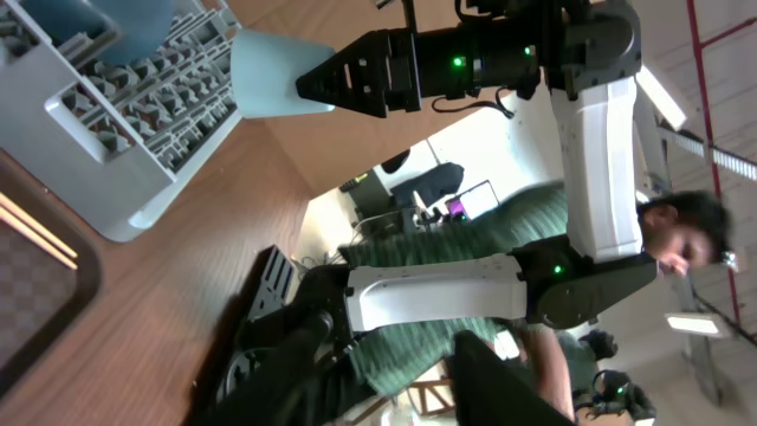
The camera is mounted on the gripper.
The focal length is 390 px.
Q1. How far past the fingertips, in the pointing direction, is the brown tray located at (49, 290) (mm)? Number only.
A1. 179

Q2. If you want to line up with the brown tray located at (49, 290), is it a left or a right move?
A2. left

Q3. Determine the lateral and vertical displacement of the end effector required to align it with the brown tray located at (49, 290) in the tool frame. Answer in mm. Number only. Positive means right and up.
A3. (-270, -120)

